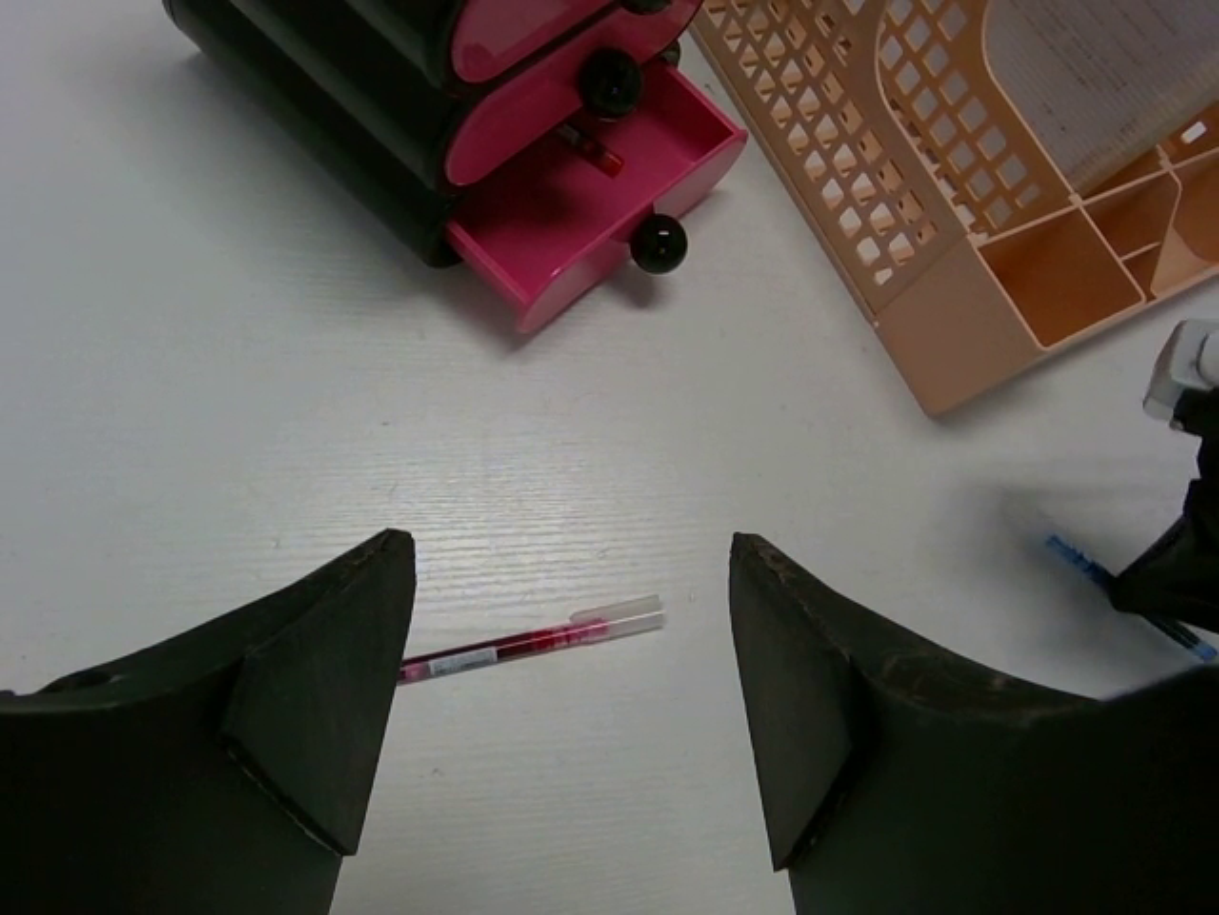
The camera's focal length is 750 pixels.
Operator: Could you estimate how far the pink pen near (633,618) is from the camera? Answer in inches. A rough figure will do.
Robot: 14 in or so.
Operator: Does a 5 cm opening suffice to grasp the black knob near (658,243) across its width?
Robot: Yes
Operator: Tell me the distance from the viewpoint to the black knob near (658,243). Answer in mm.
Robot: About 382 mm from the camera.
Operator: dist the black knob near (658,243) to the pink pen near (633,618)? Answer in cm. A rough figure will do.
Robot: Somewhere around 19 cm.
